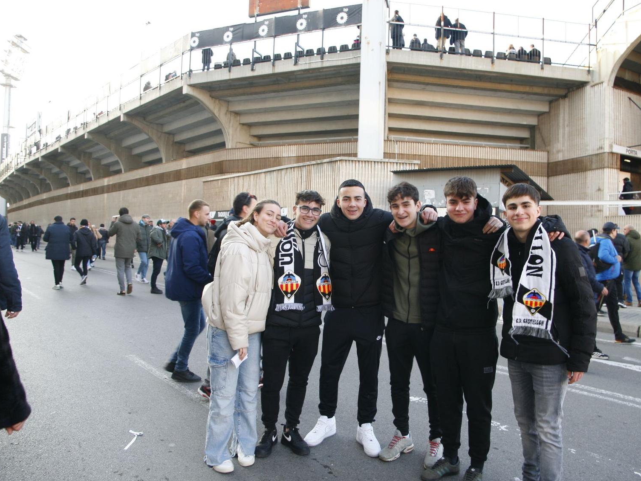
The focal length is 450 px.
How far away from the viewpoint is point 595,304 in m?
2.40

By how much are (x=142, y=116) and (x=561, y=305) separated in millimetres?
26862

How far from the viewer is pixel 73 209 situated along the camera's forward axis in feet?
127

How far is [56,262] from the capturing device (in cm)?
1157

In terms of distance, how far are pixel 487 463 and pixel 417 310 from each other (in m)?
1.19

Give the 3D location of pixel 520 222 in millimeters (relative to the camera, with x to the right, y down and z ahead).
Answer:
(1155, -102, 2520)

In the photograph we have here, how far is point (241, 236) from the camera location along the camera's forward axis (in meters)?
3.13

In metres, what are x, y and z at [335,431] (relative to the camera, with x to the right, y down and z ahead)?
(0.12, 1.51, 3.52)

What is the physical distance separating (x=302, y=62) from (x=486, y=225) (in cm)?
1762

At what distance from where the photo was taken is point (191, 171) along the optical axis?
24.1 metres

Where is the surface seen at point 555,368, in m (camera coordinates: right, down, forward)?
(1.32, 0.72, 2.43)

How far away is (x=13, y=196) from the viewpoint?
6557 centimetres

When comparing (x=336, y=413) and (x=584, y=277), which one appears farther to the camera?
(x=336, y=413)

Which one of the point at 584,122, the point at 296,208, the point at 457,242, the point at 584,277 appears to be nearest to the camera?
the point at 584,277

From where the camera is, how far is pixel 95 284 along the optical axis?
12.4 m

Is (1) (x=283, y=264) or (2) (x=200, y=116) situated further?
(2) (x=200, y=116)

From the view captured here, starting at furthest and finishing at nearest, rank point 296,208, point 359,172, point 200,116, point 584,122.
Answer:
point 200,116, point 584,122, point 359,172, point 296,208

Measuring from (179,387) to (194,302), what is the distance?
2.82ft

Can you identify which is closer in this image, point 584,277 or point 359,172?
point 584,277

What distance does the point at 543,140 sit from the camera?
20136mm

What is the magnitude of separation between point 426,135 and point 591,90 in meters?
7.03

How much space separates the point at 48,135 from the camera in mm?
38329

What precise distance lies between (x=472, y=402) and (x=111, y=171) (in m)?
38.7
